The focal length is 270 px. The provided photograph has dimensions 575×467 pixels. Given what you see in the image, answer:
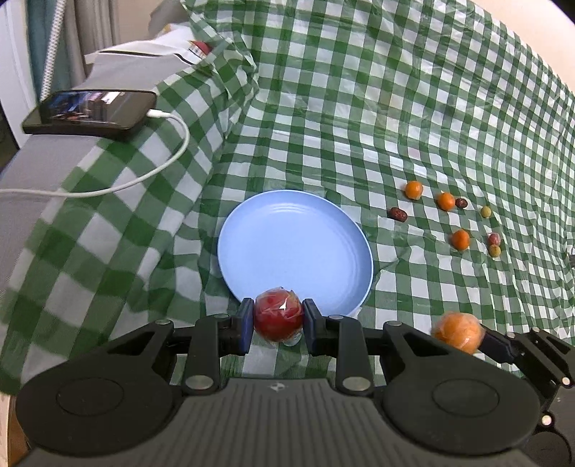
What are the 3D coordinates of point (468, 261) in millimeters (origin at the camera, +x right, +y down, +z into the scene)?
(347, 41, 398)

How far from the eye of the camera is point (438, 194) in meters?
0.482

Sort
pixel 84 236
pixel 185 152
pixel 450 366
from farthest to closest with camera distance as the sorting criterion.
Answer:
1. pixel 185 152
2. pixel 84 236
3. pixel 450 366

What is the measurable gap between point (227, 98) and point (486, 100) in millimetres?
642

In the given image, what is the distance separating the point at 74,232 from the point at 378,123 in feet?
1.936

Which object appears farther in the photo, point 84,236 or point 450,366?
point 84,236

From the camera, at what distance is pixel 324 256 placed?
1.152 ft

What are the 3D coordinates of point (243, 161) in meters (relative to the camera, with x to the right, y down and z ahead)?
(-0.059, -0.128, 0.426)

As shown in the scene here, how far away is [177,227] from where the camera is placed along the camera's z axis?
25.9cm

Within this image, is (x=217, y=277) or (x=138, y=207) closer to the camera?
(x=138, y=207)

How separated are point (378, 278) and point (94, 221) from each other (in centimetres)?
34.3

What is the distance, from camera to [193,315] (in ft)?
0.771

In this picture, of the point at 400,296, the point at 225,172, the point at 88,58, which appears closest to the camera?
the point at 400,296

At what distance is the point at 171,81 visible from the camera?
28.5cm

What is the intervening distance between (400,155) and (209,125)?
40.9 cm

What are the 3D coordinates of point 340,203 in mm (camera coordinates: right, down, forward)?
(96, -57, 411)

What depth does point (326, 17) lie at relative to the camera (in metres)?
0.410

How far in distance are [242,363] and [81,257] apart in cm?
18.4

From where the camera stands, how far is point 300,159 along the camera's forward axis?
460mm

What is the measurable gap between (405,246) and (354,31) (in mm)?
458

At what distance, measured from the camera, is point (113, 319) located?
15.9cm

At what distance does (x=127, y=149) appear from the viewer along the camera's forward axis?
21.8 centimetres
